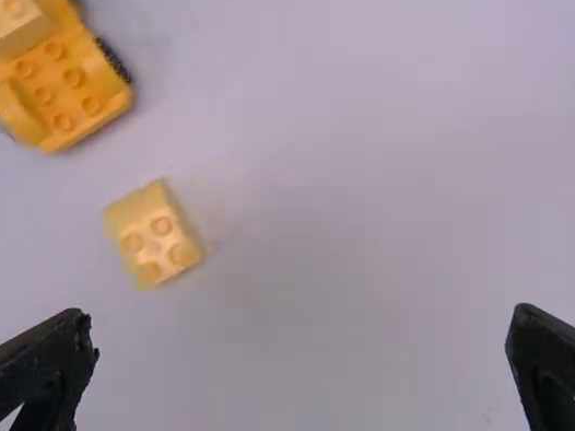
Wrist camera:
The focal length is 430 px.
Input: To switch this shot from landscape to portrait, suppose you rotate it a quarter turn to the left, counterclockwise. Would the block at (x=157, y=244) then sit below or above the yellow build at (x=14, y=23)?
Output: above
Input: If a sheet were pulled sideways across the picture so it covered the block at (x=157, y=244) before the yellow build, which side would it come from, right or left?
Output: right
